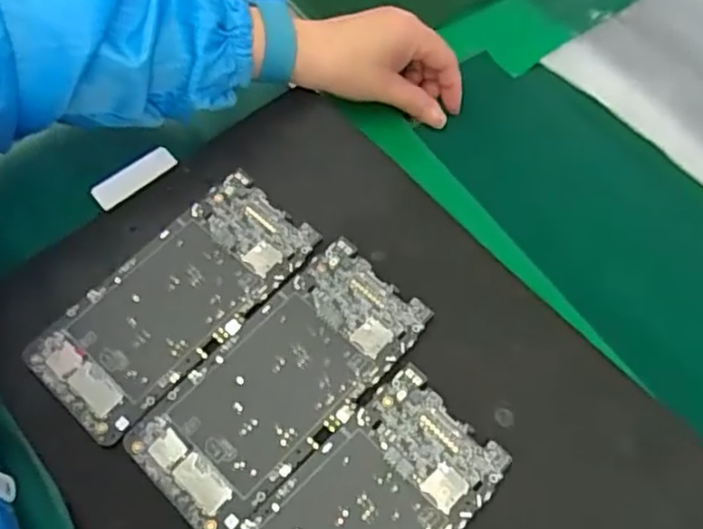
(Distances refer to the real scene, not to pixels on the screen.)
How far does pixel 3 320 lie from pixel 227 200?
0.458 feet

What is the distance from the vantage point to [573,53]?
506 millimetres

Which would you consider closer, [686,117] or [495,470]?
[495,470]

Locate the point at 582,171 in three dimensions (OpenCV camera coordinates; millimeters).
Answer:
(156, -62, 465)

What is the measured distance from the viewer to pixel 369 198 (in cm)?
40.3

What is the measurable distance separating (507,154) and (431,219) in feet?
0.382

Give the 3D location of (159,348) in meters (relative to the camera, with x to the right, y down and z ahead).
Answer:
(-0.101, 0.044, 0.369)

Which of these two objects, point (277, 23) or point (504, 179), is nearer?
point (277, 23)

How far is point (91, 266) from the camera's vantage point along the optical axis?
401 millimetres

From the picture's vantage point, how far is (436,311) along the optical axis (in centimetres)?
37.3

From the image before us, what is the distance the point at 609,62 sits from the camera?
0.503 m

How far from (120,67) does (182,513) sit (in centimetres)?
23.7

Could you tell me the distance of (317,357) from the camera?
36.4cm

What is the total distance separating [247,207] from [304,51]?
110mm

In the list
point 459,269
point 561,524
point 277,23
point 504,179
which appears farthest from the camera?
point 504,179

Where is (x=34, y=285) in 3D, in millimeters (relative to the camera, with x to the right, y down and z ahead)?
(-182, 12, 401)

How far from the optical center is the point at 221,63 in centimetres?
41.1

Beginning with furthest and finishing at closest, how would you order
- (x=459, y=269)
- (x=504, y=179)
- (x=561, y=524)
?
(x=504, y=179)
(x=459, y=269)
(x=561, y=524)

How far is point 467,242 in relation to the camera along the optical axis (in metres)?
0.391

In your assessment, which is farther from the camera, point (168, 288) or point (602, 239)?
point (602, 239)

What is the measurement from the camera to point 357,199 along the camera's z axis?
403 millimetres

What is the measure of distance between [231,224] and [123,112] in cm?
9.7

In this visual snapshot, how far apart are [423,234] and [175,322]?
144 mm
